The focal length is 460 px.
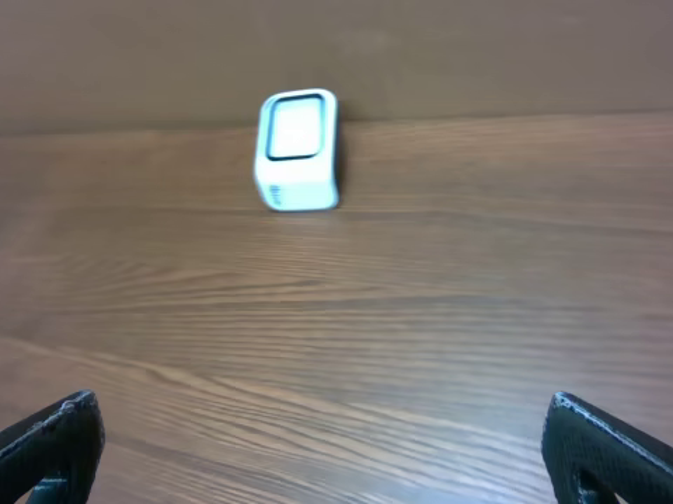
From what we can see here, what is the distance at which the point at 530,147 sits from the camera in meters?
0.53

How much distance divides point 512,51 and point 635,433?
513 millimetres

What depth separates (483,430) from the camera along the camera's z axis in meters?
0.37

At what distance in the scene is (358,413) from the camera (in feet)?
1.30

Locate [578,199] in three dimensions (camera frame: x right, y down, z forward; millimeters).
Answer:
(247, -54, 471)

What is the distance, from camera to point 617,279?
0.41 metres

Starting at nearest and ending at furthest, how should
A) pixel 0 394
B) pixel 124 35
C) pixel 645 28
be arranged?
pixel 645 28 < pixel 0 394 < pixel 124 35

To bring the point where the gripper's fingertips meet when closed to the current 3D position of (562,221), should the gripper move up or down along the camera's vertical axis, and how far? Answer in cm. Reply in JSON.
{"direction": "up", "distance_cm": 6.5}

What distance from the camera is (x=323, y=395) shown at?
1.353 ft

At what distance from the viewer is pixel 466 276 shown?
449 millimetres

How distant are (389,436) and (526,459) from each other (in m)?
0.10

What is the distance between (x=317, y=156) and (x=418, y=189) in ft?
0.40

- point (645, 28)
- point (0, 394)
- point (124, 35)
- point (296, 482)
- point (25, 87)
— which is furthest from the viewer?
point (25, 87)

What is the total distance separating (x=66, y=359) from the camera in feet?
1.65

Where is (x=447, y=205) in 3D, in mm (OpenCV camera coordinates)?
(123, -52, 505)

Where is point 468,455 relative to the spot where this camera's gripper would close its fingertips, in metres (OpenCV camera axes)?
(0.107, 0.125, 0.263)

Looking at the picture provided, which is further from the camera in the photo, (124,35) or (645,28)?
(124,35)

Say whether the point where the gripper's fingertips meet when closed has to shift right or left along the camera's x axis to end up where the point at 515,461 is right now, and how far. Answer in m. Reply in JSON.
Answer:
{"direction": "right", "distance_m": 0.139}

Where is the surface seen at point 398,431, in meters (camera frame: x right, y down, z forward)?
(0.052, 0.150, 0.380)

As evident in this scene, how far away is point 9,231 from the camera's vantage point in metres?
0.67

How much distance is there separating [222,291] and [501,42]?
0.41 meters

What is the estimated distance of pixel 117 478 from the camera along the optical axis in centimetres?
41.1

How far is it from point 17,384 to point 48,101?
513 millimetres

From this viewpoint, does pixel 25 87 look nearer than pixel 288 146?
No

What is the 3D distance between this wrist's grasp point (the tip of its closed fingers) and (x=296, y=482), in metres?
0.32

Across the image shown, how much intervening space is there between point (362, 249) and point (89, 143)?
0.56 meters

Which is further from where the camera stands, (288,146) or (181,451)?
(288,146)
